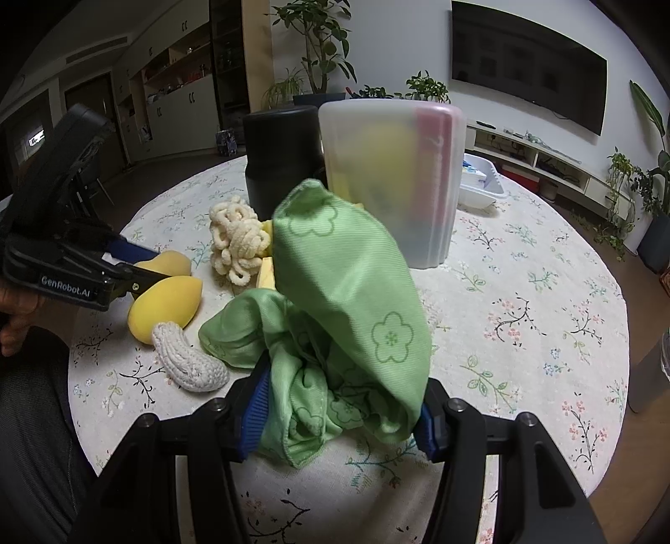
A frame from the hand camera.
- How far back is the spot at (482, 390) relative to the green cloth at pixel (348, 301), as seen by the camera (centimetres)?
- 5.6 cm farther.
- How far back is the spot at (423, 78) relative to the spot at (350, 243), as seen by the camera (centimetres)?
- 120.2 cm farther.
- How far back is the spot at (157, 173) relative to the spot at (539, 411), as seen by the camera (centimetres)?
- 207.9 cm farther.
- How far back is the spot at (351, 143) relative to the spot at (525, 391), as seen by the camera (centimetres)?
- 3.5 cm farther.
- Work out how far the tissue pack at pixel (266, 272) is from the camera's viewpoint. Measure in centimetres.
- It's roughly 15.7 cm from the lens.
